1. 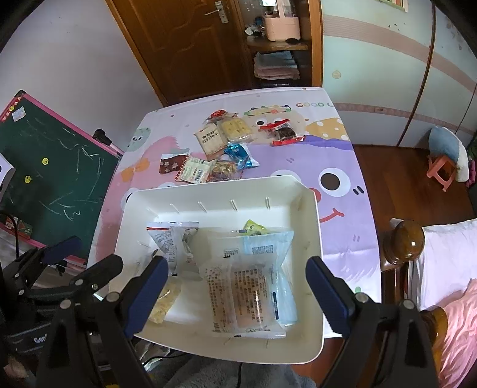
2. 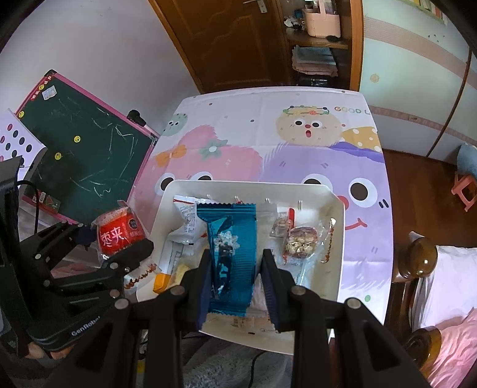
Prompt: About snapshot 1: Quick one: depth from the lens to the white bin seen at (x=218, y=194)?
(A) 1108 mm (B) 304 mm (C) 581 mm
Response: B

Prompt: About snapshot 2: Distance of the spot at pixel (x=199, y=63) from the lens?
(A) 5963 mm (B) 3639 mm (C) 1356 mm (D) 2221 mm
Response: C

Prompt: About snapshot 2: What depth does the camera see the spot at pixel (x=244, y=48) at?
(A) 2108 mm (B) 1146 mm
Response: B

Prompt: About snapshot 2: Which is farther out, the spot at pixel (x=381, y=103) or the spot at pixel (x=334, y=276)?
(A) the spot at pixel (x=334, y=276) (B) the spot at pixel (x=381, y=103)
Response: B

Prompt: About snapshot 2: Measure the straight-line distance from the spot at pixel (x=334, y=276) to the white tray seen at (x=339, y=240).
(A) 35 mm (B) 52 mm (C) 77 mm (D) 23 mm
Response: B

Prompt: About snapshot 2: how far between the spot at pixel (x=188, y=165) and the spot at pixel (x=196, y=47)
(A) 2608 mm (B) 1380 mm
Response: B

